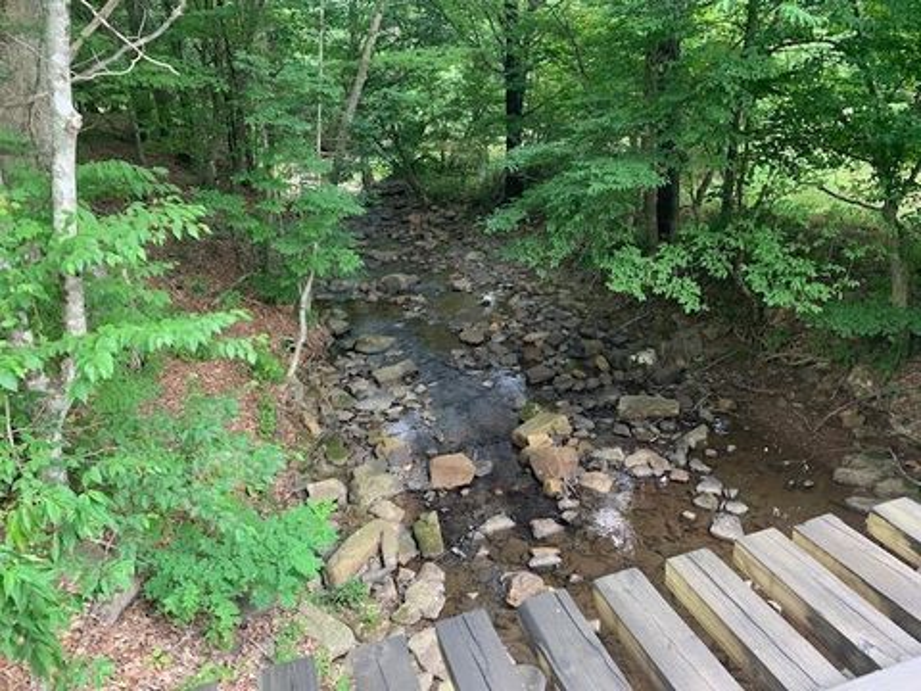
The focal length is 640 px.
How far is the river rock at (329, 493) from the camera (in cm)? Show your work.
Endpoints: (305, 489), (347, 493)
Real span ~ 38.2 cm
Span in pixels = sqrt((347 - 305)**2 + (493 - 489)**2) = 42 px
Depth = focal length * real span / span in pixels = 640 * 38.2 / 42 = 582.1 cm
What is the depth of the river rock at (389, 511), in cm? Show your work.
Endpoints: (370, 507), (404, 518)
Real span ~ 32.1 cm
Span in pixels = sqrt((404 - 370)**2 + (518 - 507)**2) = 36 px
Depth = focal length * real span / span in pixels = 640 * 32.1 / 36 = 570.7 cm
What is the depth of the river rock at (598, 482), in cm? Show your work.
Endpoints: (579, 475), (612, 487)
Real span ~ 33.2 cm
Span in pixels = sqrt((612 - 579)**2 + (487 - 475)**2) = 35 px
Depth = focal length * real span / span in pixels = 640 * 33.2 / 35 = 607.1 cm
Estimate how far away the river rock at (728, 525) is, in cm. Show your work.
Endpoints: (708, 528), (743, 528)
Real span ~ 28.7 cm
Span in pixels = 743 - 708 = 35 px
Depth = focal length * real span / span in pixels = 640 * 28.7 / 35 = 524.8 cm
